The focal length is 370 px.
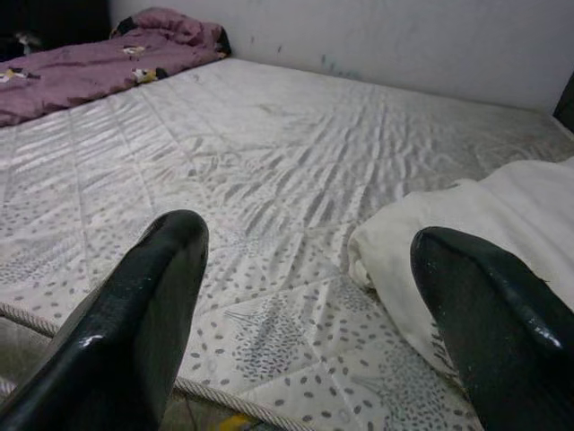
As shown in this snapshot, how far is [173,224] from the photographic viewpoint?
0.291ft

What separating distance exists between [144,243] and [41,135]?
0.828 metres

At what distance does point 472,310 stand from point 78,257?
0.479 metres

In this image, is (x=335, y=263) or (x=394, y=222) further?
(x=335, y=263)

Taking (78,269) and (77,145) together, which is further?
(77,145)

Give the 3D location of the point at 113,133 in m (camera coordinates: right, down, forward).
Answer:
(-0.373, -0.171, 0.773)

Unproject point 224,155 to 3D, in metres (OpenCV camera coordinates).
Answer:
(-0.129, -0.117, 0.733)

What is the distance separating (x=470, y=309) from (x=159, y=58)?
1379 millimetres

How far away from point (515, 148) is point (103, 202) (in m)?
0.988

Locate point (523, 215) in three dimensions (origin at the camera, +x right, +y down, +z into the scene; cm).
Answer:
(22.4, 0.2, 34.5)

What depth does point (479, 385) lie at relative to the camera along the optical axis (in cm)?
7.4

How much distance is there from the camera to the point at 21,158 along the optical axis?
64.9 centimetres

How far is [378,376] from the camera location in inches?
13.87

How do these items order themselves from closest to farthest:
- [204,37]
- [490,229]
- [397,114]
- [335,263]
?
[490,229], [335,263], [397,114], [204,37]

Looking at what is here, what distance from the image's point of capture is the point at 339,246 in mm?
519

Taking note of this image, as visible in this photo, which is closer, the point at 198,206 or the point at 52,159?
the point at 198,206

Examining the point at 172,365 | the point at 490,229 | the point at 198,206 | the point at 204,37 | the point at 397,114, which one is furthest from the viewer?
the point at 204,37

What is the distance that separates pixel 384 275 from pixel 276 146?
1.558 feet

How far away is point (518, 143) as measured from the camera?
999mm

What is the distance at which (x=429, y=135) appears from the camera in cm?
97.7

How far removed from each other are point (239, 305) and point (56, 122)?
0.673 meters

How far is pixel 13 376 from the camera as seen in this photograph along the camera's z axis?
1.192 ft

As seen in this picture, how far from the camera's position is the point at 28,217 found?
0.508 meters
